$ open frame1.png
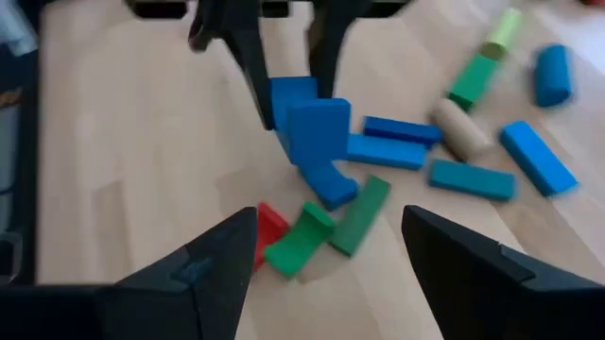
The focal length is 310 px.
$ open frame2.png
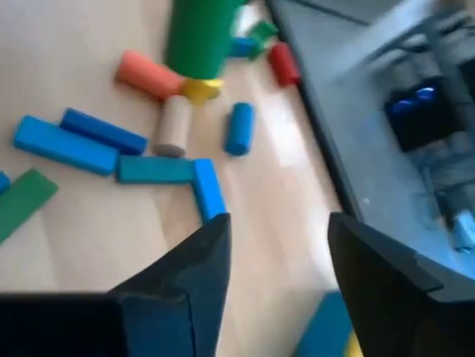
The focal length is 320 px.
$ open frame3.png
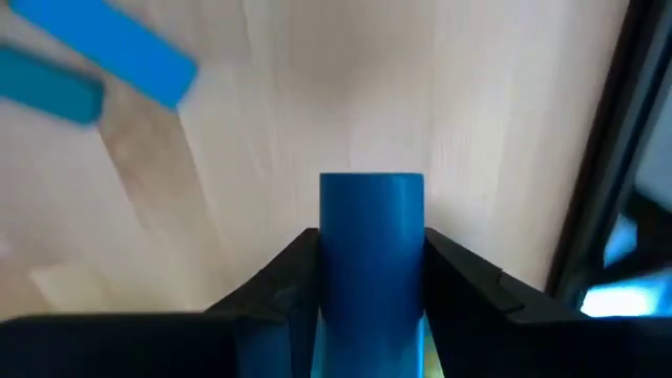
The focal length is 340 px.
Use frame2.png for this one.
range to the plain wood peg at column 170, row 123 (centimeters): 32.2
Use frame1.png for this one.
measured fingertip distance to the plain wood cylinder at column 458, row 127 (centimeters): 23.3
